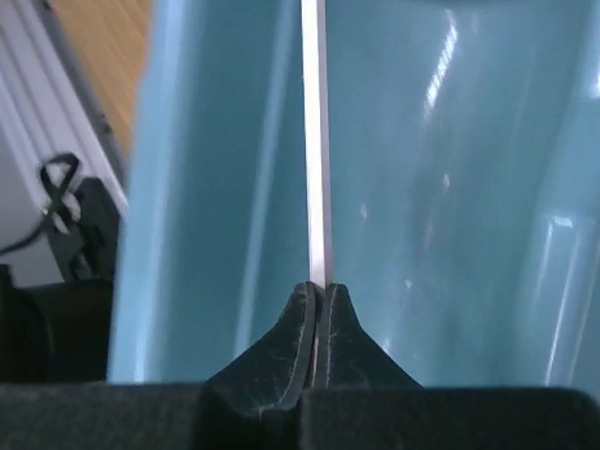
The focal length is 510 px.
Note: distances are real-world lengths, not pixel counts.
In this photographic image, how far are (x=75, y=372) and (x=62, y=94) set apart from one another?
20.6cm

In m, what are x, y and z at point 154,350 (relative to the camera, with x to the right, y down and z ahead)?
(-0.051, 0.044, 0.184)

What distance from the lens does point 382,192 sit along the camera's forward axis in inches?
8.47

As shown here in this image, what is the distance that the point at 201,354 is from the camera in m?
0.198

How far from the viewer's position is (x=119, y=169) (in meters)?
0.343

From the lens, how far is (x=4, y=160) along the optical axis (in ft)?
1.425

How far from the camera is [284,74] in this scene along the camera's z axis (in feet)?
0.638

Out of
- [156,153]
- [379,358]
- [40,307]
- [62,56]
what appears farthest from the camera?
[62,56]

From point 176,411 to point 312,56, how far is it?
112 mm

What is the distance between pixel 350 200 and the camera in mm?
215

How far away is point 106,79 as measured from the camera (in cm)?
34.6

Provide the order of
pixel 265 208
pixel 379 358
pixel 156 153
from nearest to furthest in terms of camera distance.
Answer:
pixel 379 358 → pixel 156 153 → pixel 265 208

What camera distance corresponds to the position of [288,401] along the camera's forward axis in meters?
0.070

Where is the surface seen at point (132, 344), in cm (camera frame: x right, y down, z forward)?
(-5.9, 4.2, 18.4)

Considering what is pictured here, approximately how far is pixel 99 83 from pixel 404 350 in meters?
0.270

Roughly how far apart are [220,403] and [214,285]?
0.157 metres

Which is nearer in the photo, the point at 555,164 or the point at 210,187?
the point at 555,164

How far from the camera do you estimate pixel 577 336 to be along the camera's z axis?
116 mm

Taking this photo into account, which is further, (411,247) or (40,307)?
(40,307)

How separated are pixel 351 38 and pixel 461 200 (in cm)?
7.8

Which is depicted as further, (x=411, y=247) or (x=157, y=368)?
(x=411, y=247)

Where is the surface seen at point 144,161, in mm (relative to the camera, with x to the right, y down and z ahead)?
(-53, -22, 180)

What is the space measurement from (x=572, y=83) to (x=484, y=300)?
0.082 metres
